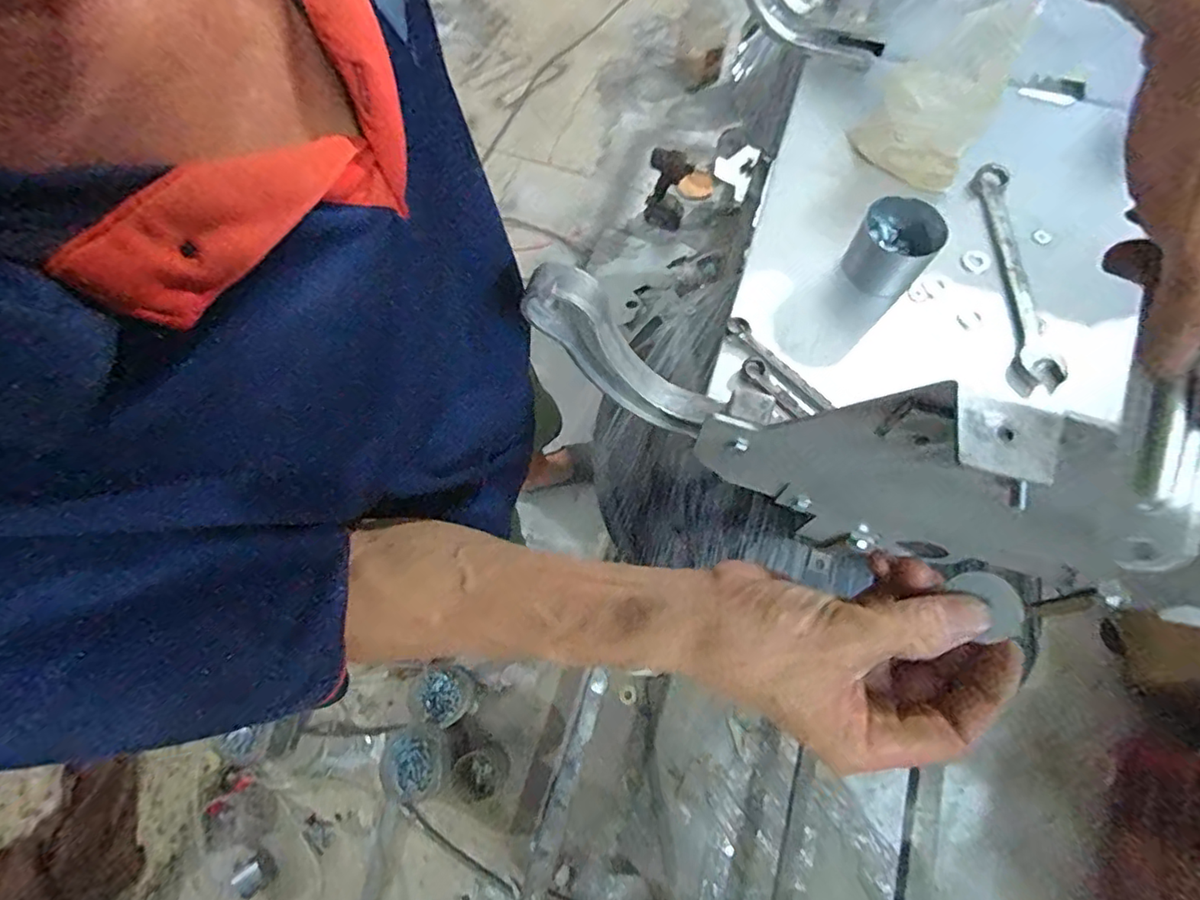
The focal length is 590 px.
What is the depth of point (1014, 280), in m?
0.501
